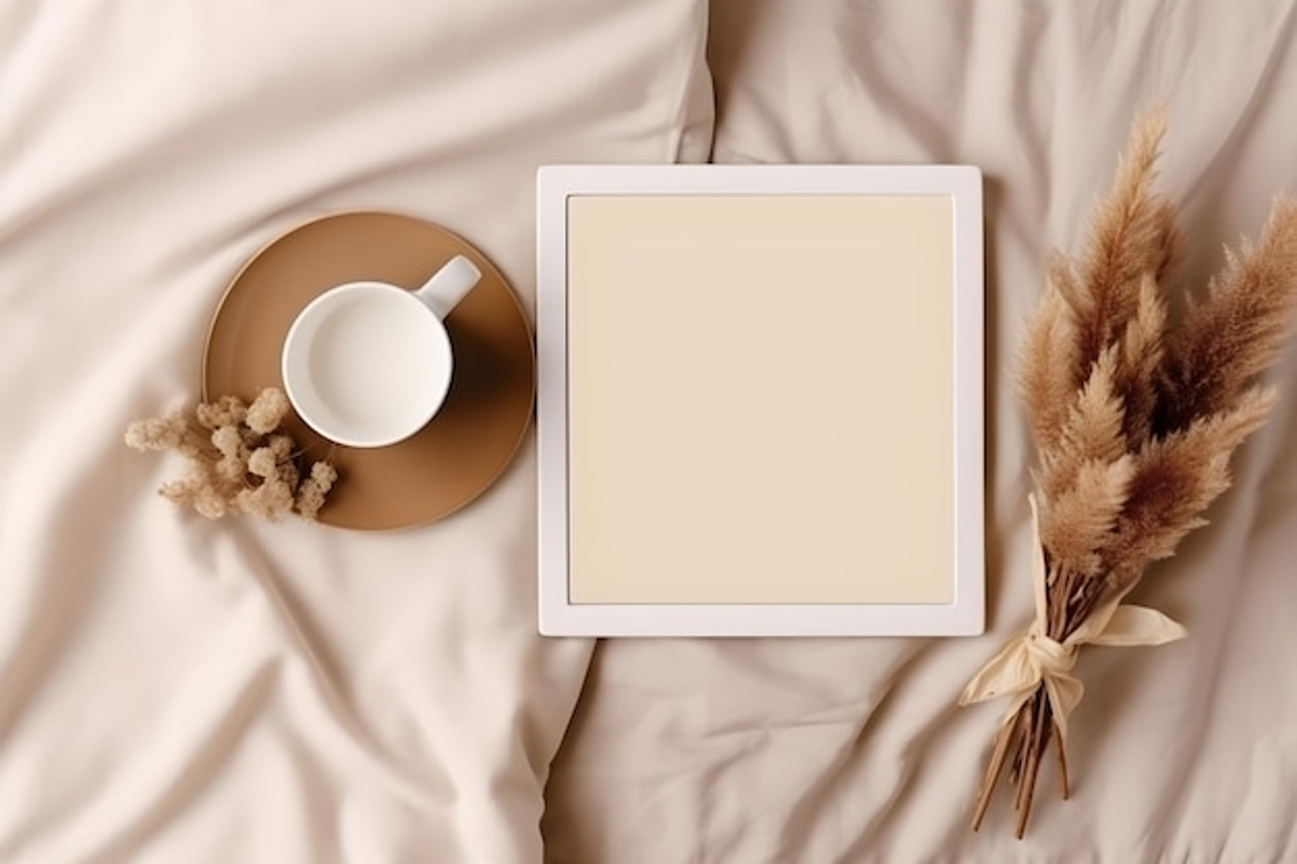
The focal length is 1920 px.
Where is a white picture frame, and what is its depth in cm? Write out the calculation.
Position in the image: (761, 398)
Opposite edges: (744, 166), (773, 635)
Apparent span = sqrt((773 - 744)**2 + (635 - 166)**2) = 470 px
Actual span ~ 23.5 cm
Distance = focal length * actual span / apparent span = 1920 * 23.5 / 470 = 96.0 cm
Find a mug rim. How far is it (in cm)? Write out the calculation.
Position in the image: (305, 342)
Opposite edges: (280, 355), (452, 371)
Apparent span = sqrt((452 - 280)**2 + (371 - 355)**2) = 173 px
Actual span ~ 8.2 cm
Distance = focal length * actual span / apparent span = 1920 * 8.2 / 173 = 91.0 cm
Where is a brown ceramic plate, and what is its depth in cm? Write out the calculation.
Position in the image: (473, 388)
Opposite edges: (262, 251), (498, 471)
Apparent span = sqrt((498 - 262)**2 + (471 - 251)**2) = 323 px
Actual span ~ 16.0 cm
Distance = focal length * actual span / apparent span = 1920 * 16.0 / 323 = 95.1 cm
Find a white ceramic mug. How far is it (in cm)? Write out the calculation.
Position in the image: (373, 357)
Opposite edges: (303, 419), (475, 268)
Apparent span = sqrt((475 - 303)**2 + (419 - 268)**2) = 229 px
Actual span ~ 11.1 cm
Distance = focal length * actual span / apparent span = 1920 * 11.1 / 229 = 93.1 cm
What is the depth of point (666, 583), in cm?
96.4
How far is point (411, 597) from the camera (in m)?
0.96
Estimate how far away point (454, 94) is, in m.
0.95
